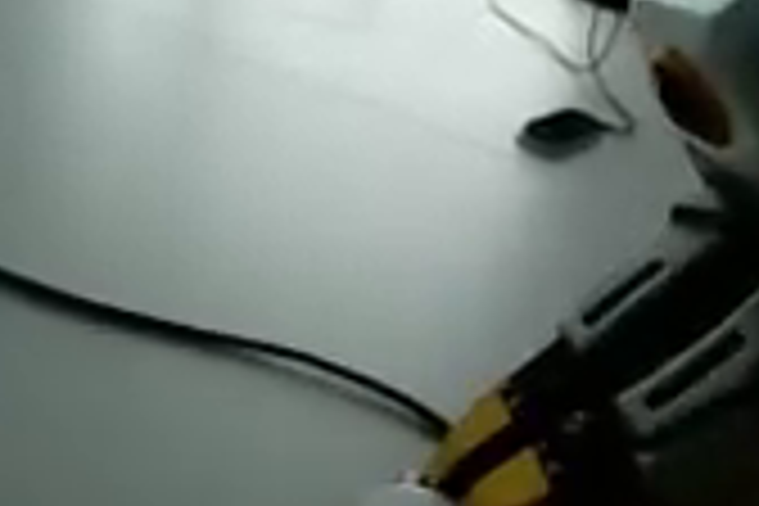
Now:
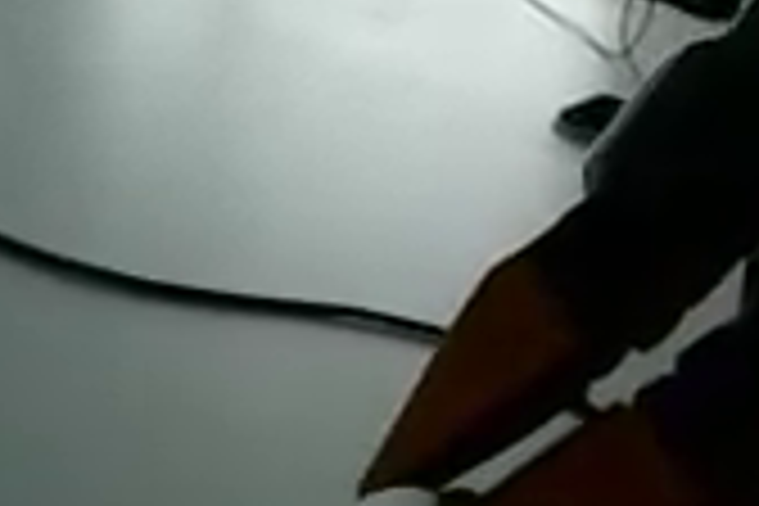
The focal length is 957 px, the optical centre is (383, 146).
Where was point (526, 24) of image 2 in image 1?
[494, 38]
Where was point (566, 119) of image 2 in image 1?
[532, 133]
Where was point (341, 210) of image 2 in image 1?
[303, 222]
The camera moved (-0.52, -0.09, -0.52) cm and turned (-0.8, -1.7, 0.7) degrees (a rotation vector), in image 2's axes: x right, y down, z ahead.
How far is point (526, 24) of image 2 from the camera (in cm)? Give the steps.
In image 1: (494, 38)
Lens distortion: small
With the camera's turn undone = (494, 38) rotated by (0.8, 1.7, -0.7) degrees = (522, 22)
Parallax in x = 522 - 526 = -4 px, too small to triangulate
Estimated depth ≈ 125.7 cm
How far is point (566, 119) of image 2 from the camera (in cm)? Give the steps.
In image 1: (532, 133)
Lens distortion: small
With the camera's turn undone = (532, 133) rotated by (0.8, 1.7, -0.7) degrees = (561, 118)
Parallax in x = 561 - 566 = -5 px, too small to triangulate
Estimated depth ≈ 91.4 cm
